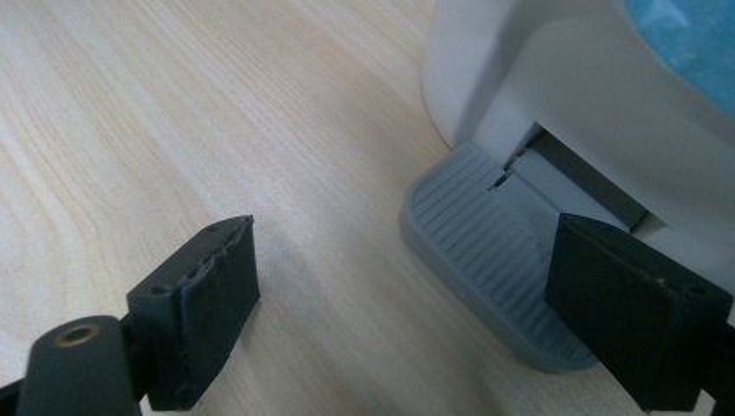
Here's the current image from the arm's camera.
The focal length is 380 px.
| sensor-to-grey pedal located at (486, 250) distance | 0.112 meters |
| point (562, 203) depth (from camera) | 0.118 meters |
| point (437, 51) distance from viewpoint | 0.122 meters |
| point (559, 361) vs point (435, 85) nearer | point (559, 361) |
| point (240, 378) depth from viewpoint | 0.100 meters |
